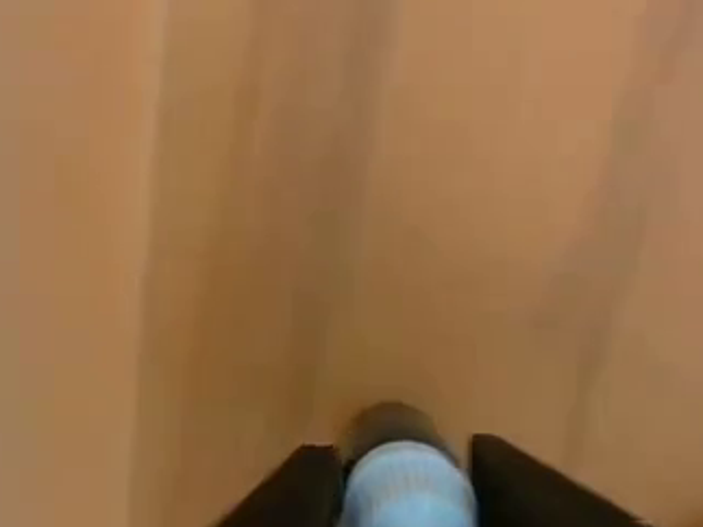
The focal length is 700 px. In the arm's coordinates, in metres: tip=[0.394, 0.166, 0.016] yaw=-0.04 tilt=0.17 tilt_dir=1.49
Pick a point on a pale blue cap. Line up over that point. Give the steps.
Pale blue cap: at (412, 517)
Where the gripper would land: (406, 460)
Offset right in the picture ≈ -0.002 m
Offset up in the picture ≈ 0.002 m
Picture right, in the arm's axes = (cos(yaw), sin(yaw)) = (cos(-0.04), sin(-0.04)) = (0.999, -0.040)
Picture up, in the arm's axes = (-sin(yaw), cos(yaw)) = (0.040, 0.999)
Move = offset right · picture right + offset up · picture up = -0.002 · (0.999, -0.040) + 0.002 · (0.040, 0.999) = (-0.002, 0.002) m
New position = tip + move = (0.394, 0.166) + (-0.002, 0.002) = (0.392, 0.168) m
Distance to move = √((-0.002)² + 0.002²) = 0.003 m
Lined up already (within 0.02 m)? 0.003 < 0.02, so yes
